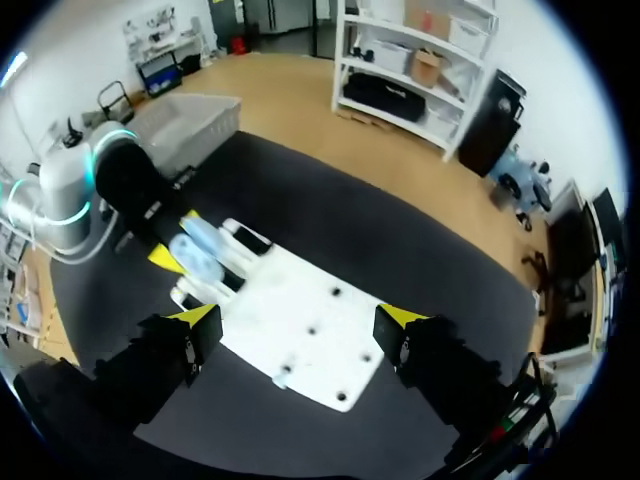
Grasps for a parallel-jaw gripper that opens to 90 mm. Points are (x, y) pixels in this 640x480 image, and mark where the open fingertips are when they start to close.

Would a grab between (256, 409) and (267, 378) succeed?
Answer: No

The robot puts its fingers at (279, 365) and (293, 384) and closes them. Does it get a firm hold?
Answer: Yes

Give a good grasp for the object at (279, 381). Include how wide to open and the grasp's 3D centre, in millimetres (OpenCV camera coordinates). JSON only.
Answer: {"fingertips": [[268, 375], [296, 377]], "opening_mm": 35, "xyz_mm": [-29, 175, 215]}

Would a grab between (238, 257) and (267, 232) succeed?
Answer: Yes

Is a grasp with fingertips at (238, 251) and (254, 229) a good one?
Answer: Yes

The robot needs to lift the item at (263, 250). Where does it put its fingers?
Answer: [[244, 256], [261, 232]]

